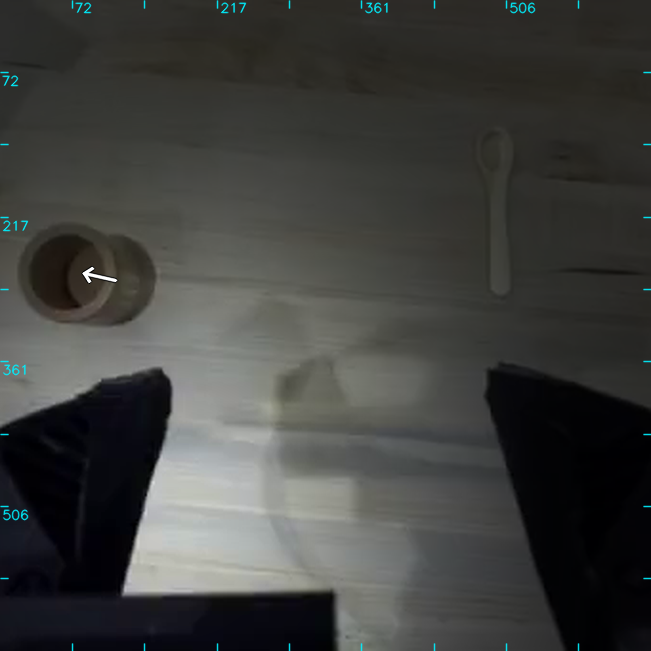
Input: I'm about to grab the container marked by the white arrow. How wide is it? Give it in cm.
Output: about 5.5 cm
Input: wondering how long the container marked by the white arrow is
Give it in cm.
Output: about 8.1 cm
